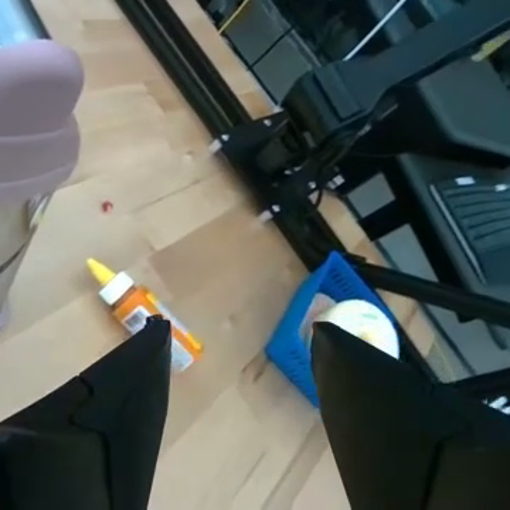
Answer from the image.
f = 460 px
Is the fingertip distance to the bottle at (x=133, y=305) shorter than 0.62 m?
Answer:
Yes.
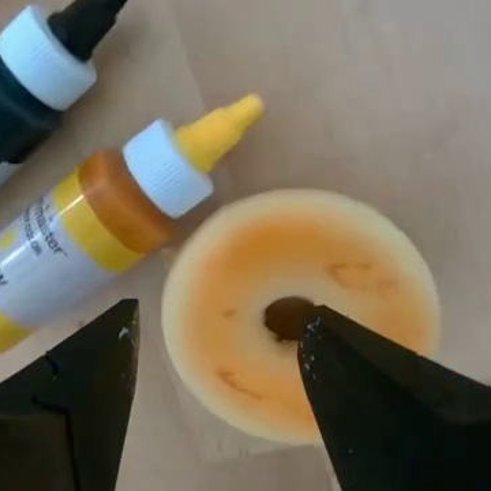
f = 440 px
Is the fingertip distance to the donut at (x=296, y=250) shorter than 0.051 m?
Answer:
Yes.
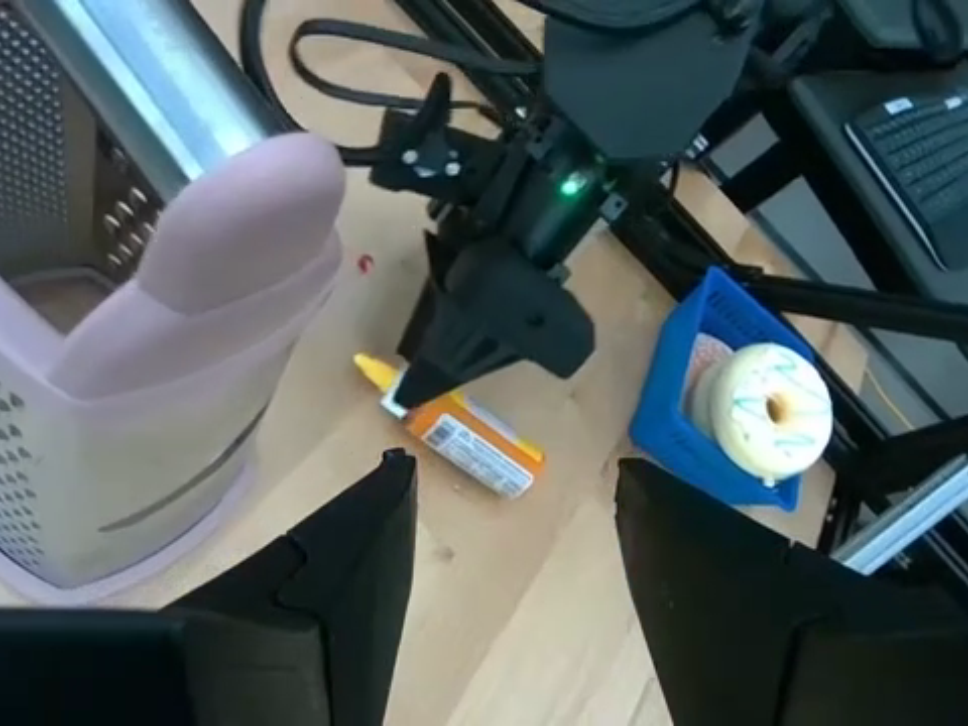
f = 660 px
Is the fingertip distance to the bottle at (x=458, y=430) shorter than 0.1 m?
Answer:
No.
